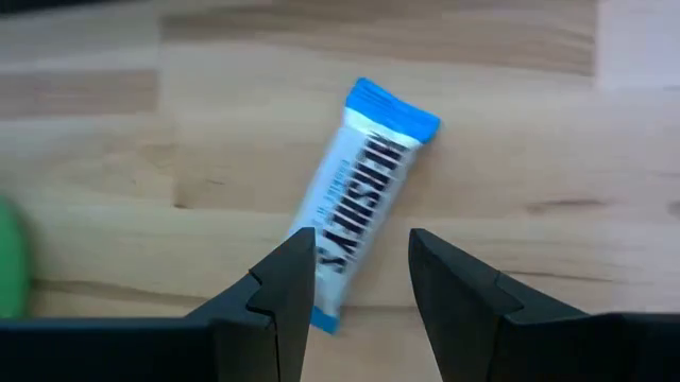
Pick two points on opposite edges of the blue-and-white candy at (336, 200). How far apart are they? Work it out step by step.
Physical size ≈ 3.0 cm
Endpoints: (309, 186), (380, 222)
Apparent size = √((380 − 309)² + (222 − 186)²) = 80 px
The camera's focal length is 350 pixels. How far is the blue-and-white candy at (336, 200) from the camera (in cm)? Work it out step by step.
Distance = focal length × physical size / apparent size = 350 × 3.0 / 80 = 13.1 cm
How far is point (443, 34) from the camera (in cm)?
12.5
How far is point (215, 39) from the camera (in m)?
0.150
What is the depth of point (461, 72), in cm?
12.4
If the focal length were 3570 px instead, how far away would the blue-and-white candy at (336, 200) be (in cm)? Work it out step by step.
Distance = focal length × physical size / apparent size = 3570 × 3.0 / 80 = 133.9 cm
